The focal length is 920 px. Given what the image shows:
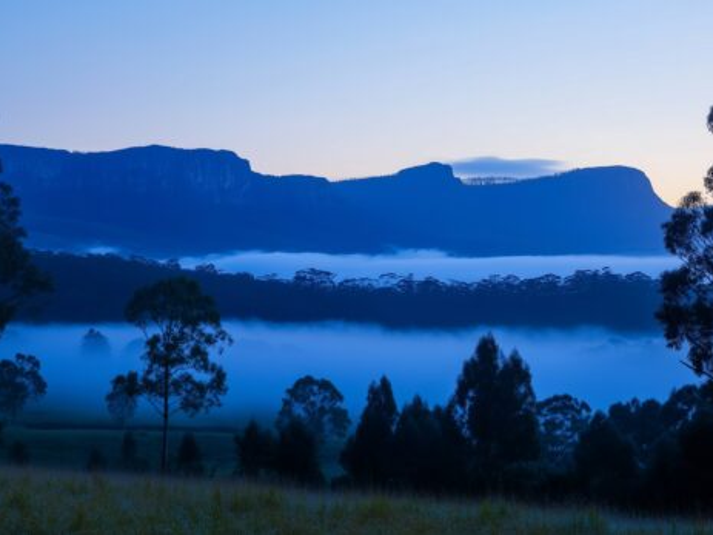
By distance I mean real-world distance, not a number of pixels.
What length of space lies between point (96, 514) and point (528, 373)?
1213 inches

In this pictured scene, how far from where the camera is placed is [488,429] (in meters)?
39.1

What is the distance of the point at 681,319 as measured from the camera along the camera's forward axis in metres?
27.9

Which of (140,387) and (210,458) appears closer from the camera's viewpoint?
(140,387)

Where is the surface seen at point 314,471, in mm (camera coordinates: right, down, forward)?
(-1657, 8114, 36828)

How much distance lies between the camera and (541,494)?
2368cm

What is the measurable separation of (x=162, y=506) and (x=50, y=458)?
48080 millimetres

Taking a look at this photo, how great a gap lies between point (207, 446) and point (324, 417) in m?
9.65

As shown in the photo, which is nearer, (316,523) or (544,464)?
(316,523)

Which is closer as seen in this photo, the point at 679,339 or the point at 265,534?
the point at 265,534

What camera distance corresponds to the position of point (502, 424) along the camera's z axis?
39057 millimetres

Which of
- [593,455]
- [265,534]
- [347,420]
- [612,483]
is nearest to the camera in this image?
[265,534]

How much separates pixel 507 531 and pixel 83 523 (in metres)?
5.17

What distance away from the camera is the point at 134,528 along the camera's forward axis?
436 inches

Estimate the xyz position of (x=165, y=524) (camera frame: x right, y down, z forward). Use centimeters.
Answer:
(-232, 313, 1127)

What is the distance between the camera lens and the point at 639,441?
174ft

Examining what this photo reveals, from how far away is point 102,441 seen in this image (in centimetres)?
6825

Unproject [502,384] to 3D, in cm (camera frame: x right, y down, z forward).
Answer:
(639, 511, 4012)

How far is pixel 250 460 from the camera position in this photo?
125ft

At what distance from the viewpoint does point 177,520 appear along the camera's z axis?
1165 cm

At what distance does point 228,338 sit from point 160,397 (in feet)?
12.5

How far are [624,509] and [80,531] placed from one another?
1095cm

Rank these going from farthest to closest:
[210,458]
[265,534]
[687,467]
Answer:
[210,458]
[687,467]
[265,534]
